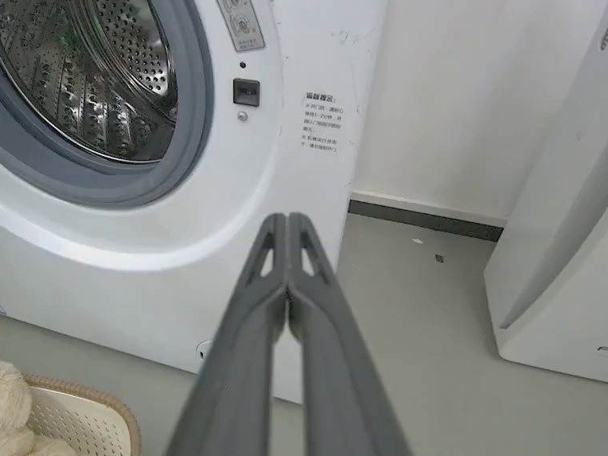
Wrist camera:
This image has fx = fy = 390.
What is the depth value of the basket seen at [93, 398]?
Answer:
approximately 17.2 inches
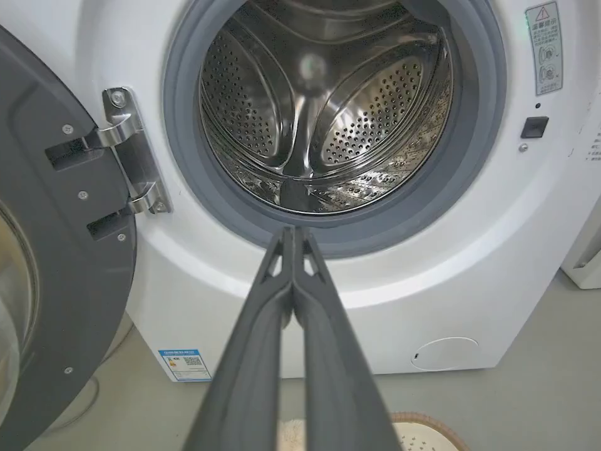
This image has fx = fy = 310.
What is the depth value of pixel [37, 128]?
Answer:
approximately 8.8 inches
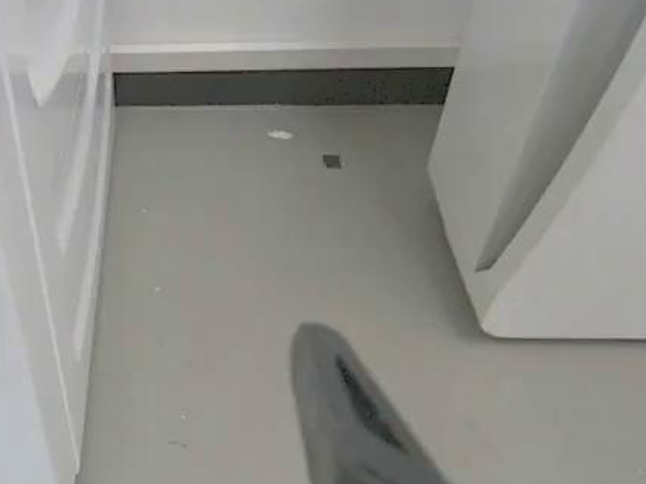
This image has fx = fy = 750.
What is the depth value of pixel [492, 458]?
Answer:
approximately 21.8 inches
